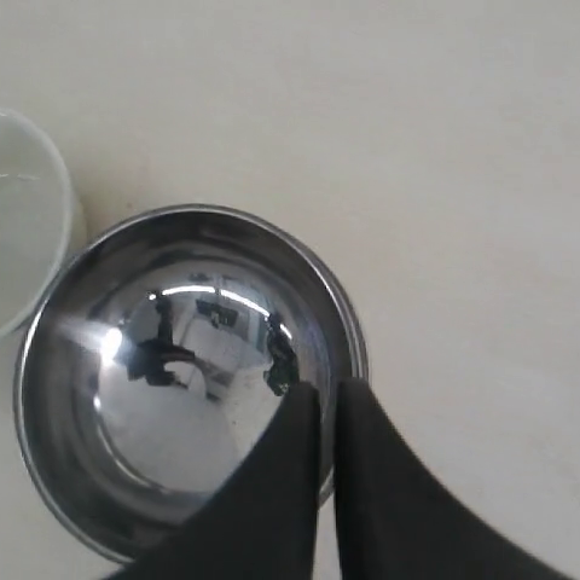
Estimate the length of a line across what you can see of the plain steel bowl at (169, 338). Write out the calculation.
Real size ≈ 13.3 cm
Opposite edges: (17, 425), (355, 317)
Size in pixels = √((355 − 17)² + (425 − 317)²) = 355 px
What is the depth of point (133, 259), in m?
0.239
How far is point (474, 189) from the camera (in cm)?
29.6
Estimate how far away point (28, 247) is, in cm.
33.4
